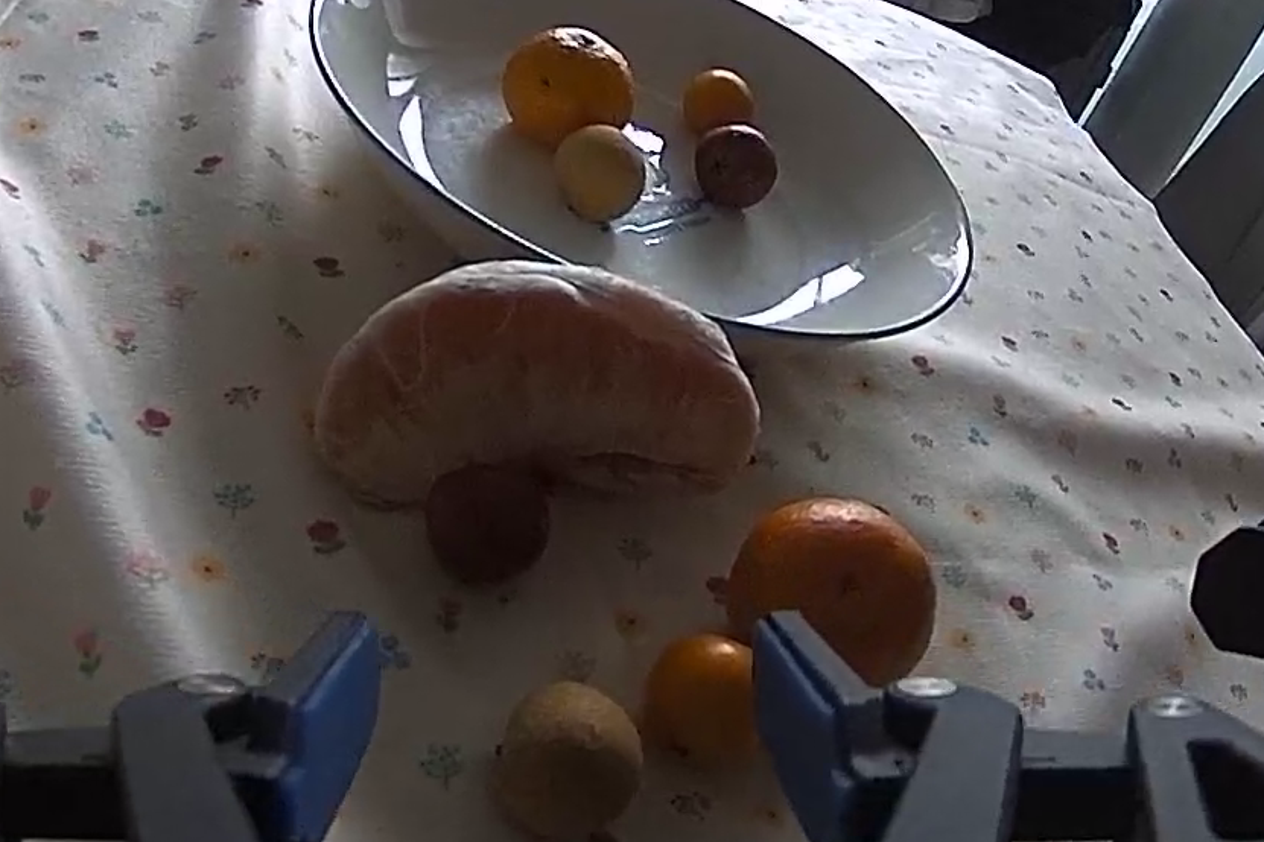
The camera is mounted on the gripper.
To grasp the brown longan, the gripper must open about 25mm.
The brown longan is at a depth of 185mm.
